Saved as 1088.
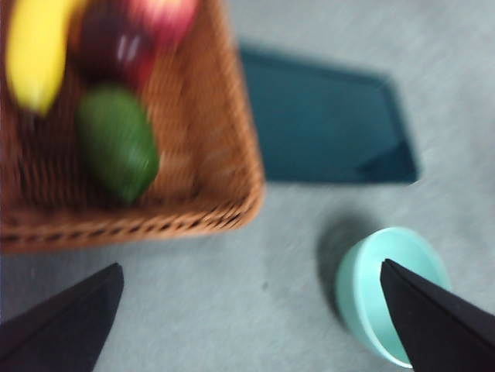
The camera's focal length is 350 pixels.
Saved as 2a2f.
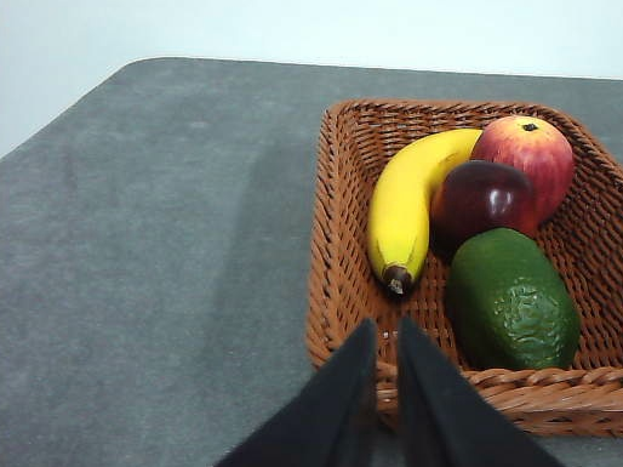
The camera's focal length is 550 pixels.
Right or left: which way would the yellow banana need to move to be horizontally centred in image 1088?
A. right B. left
A. right
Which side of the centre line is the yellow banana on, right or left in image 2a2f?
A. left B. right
B. right
